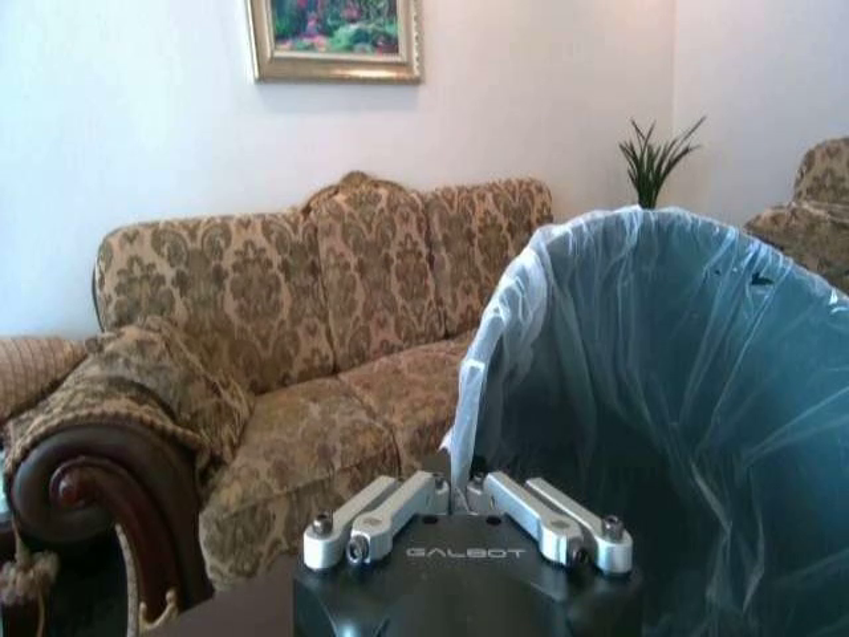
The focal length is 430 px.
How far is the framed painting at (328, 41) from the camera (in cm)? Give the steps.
Physical size ≈ 81.2 cm
Endpoints: (251, 41), (419, 41)
Size in pixels = 419 − 251 = 168 px
Depth = focal length × physical size ÷ size in pixels = 430 × 81.2 ÷ 168 = 207.8 cm
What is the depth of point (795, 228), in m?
1.693
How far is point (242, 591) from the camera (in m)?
0.700
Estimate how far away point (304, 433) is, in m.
1.279
